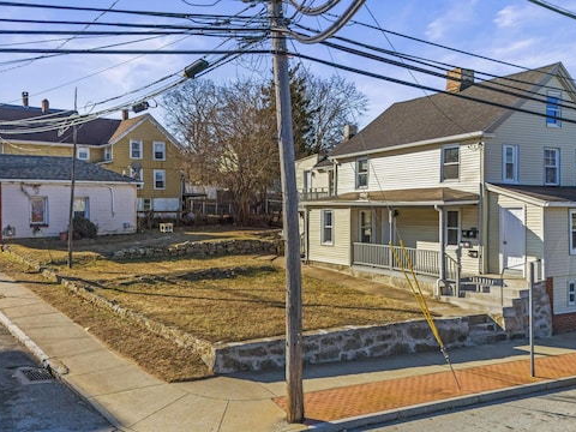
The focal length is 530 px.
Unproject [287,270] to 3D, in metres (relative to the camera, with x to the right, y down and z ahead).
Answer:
(-0.01, 0.80, 7.84)

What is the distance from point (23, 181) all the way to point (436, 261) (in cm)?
2043

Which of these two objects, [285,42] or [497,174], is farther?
[497,174]

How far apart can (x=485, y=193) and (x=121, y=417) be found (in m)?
15.4

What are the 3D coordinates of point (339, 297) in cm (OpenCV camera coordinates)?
(156, 247, 1626)

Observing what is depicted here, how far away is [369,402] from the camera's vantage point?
892 cm

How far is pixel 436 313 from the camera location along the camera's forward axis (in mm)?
14219

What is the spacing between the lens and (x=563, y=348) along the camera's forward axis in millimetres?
14722

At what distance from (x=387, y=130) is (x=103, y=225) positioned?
16.4 m

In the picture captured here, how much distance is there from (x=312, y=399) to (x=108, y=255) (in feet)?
51.9

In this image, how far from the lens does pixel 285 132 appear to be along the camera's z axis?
782 cm

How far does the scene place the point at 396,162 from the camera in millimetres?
23223

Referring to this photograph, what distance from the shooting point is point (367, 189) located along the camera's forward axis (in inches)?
962

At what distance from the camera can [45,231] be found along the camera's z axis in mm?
27548

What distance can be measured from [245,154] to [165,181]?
9536mm

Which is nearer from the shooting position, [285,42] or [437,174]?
[285,42]

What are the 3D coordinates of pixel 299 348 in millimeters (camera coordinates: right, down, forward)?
(167, 1949, 7816)

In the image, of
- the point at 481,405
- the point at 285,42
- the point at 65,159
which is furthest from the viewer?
the point at 65,159

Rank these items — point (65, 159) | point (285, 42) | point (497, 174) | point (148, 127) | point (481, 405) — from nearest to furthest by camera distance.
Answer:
point (285, 42) → point (481, 405) → point (497, 174) → point (65, 159) → point (148, 127)

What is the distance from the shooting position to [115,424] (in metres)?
7.58

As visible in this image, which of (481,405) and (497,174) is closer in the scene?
(481,405)

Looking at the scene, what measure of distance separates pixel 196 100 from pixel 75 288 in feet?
93.1

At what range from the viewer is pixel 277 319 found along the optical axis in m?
12.5
